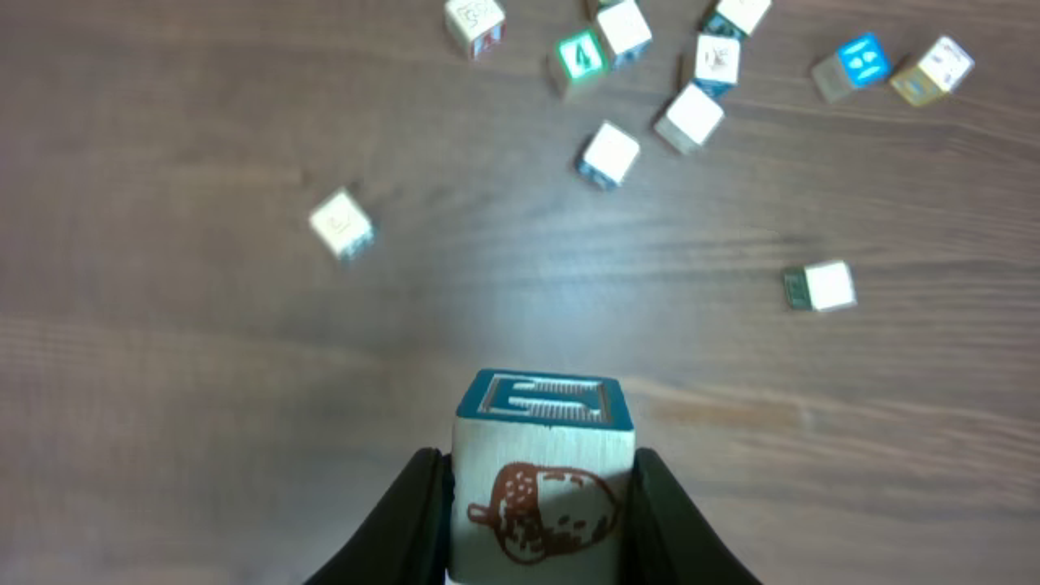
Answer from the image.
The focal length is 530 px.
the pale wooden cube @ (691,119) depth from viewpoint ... 0.364 m
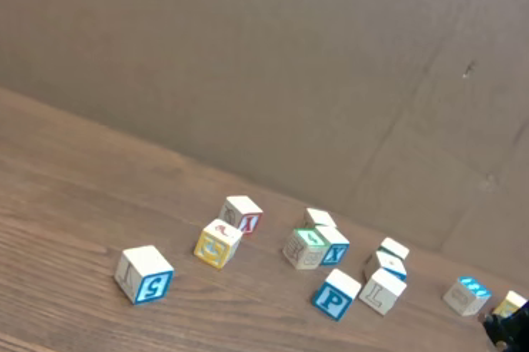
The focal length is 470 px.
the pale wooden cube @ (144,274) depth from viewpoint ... 0.340 m
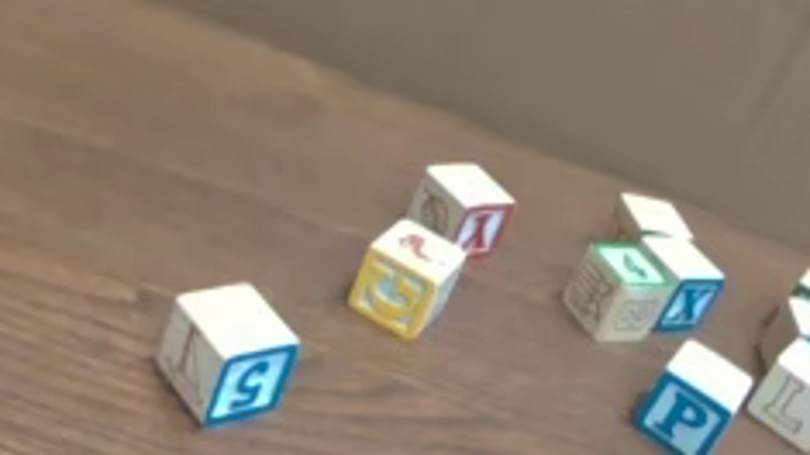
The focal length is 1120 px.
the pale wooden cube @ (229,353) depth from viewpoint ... 0.340 m
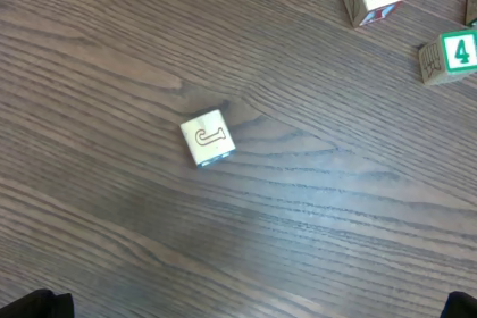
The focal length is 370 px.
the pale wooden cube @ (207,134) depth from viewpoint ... 0.256 m
